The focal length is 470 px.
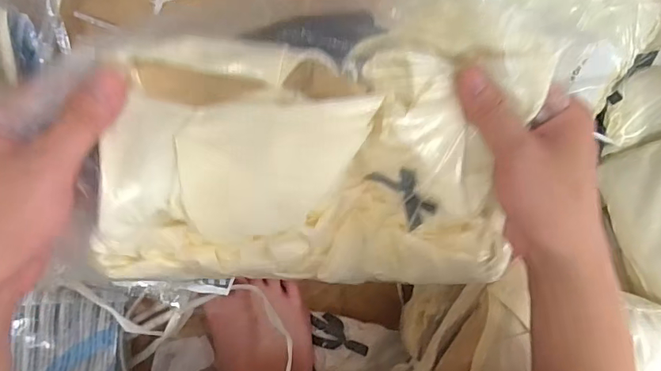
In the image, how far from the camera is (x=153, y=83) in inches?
9.83

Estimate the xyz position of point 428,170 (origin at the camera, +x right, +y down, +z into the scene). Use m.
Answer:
(0.057, -0.009, 0.275)

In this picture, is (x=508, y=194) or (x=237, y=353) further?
(x=237, y=353)

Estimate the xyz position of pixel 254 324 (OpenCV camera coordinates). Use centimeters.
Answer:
(-7.0, 12.9, 43.8)

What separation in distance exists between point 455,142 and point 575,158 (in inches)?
2.54

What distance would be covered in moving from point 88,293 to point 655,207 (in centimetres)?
53.0

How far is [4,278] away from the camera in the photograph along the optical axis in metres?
0.227

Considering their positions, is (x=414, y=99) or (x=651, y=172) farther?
(x=651, y=172)

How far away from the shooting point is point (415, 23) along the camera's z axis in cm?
28.3

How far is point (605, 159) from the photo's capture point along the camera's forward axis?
49.1 centimetres

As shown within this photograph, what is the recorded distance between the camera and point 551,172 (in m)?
0.255

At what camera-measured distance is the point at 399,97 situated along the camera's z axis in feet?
0.889

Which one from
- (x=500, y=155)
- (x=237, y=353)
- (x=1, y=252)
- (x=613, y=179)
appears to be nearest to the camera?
(x=1, y=252)

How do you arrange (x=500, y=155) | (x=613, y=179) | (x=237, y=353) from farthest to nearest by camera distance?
(x=613, y=179), (x=237, y=353), (x=500, y=155)

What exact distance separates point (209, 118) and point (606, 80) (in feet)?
1.313

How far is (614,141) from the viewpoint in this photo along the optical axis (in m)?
0.488

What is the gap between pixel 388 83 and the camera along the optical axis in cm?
26.9

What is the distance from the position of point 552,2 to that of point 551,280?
1.002 ft

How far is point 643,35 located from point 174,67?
0.442 m

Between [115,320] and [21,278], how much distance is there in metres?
0.191

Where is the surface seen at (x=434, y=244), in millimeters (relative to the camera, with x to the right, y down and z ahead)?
(68, 38, 308)

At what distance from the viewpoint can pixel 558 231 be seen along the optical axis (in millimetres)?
261

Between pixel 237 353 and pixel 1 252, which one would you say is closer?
pixel 1 252
